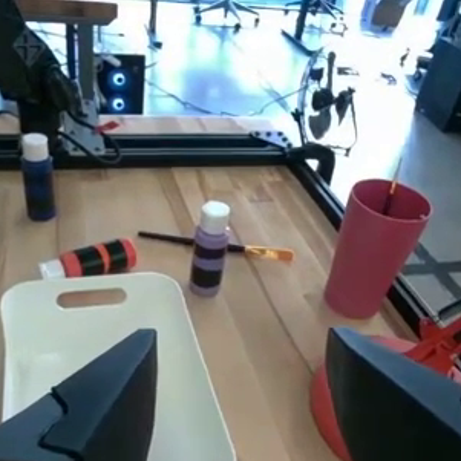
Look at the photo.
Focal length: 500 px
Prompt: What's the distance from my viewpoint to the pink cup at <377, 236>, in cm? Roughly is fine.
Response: 46

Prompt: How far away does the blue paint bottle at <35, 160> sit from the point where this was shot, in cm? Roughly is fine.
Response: 55

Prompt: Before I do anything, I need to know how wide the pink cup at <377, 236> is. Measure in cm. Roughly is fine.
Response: 7

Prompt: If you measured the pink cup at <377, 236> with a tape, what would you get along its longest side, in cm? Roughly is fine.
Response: 14

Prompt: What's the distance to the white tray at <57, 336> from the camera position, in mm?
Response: 424

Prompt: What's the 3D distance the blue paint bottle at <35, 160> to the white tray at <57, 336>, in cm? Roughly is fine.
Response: 22

